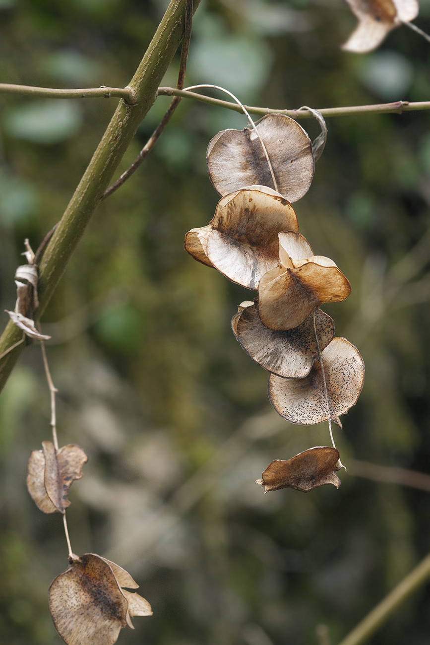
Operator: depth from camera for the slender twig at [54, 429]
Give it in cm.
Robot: 18.9 centimetres
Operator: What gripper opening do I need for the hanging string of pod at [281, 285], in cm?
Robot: 2.9 centimetres
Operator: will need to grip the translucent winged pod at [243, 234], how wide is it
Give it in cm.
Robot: 2.1 centimetres
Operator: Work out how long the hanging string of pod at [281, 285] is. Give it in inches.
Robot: 3.3 inches
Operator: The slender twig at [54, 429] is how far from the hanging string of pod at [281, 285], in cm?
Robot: 7.7 centimetres
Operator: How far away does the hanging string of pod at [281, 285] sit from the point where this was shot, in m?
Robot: 0.146 metres
